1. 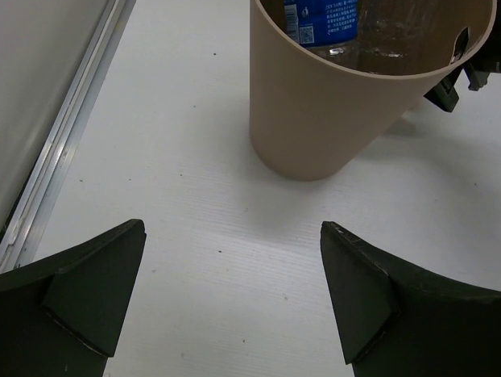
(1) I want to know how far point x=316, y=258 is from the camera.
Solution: approximately 41.6 cm
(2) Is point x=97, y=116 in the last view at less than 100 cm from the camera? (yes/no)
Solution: yes
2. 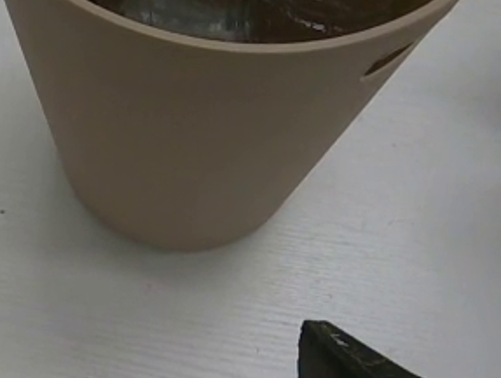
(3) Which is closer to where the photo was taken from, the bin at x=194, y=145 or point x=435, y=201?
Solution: the bin at x=194, y=145
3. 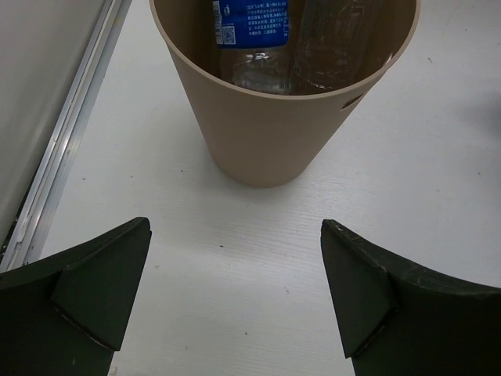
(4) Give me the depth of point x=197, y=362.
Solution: approximately 36.8 cm
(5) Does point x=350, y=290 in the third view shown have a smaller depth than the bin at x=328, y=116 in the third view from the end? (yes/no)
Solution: yes
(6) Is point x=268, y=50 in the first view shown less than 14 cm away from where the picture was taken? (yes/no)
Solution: no
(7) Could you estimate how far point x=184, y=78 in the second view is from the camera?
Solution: approximately 21.4 cm
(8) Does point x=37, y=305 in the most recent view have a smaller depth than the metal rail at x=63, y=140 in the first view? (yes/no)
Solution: yes
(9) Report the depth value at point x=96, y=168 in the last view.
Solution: approximately 43.2 cm
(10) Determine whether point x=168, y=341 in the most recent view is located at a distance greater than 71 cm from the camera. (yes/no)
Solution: no
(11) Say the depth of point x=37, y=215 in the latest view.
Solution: approximately 43.3 cm
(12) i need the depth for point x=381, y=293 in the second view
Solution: approximately 44.1 cm
